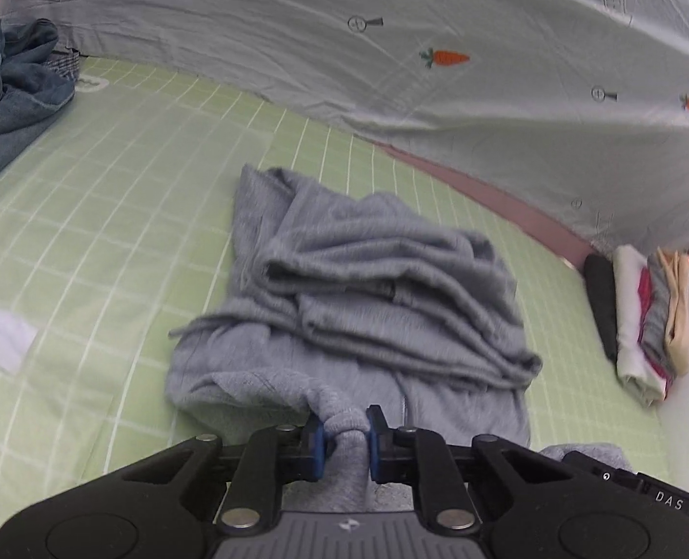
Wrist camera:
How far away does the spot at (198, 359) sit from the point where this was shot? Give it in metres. 0.230m
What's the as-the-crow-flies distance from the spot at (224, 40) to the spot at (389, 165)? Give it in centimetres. 34.5cm
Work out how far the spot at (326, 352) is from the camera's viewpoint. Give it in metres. 0.287m
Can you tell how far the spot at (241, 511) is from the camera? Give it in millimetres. 57mm
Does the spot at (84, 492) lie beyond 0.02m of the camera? yes
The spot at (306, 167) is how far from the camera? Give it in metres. 0.453m
